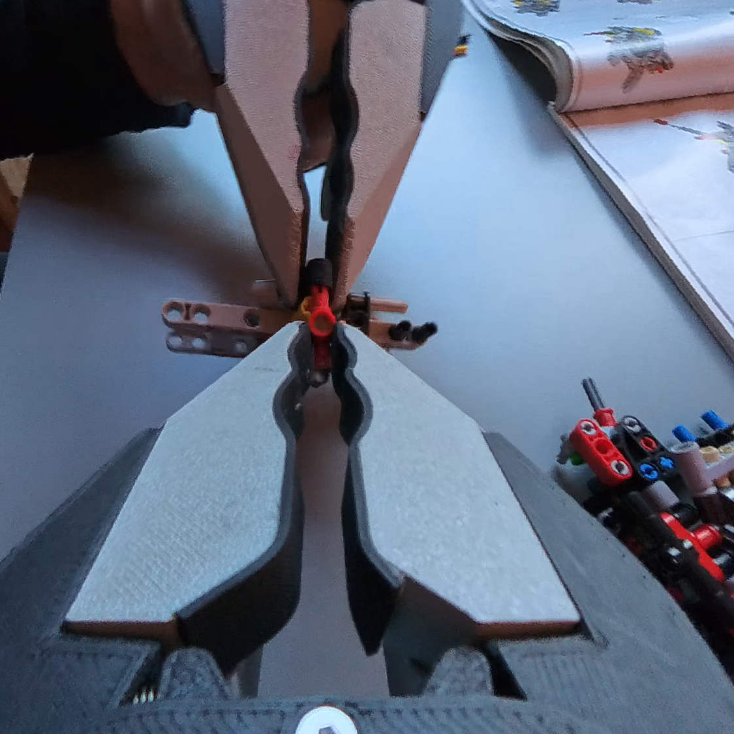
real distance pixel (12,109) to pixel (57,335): 14.4 cm
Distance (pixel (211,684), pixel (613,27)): 42.6 cm
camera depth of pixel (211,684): 5.5 cm
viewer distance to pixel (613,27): 35.6 cm
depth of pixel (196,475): 8.3 cm
